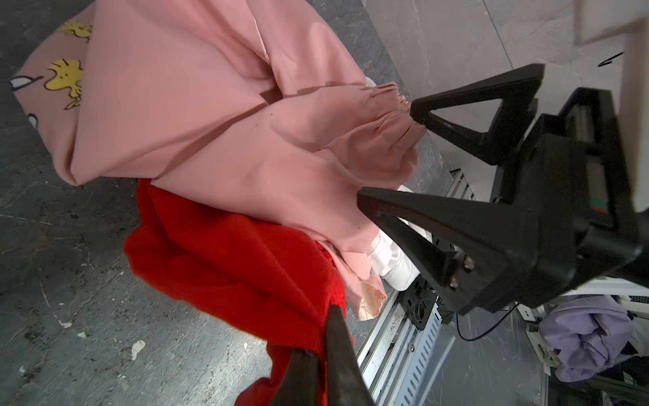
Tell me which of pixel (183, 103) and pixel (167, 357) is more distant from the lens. pixel (167, 357)
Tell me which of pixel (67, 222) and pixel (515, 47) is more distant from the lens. pixel (515, 47)
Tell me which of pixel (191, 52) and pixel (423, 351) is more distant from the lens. pixel (423, 351)
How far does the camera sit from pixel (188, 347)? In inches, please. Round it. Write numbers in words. eight inches
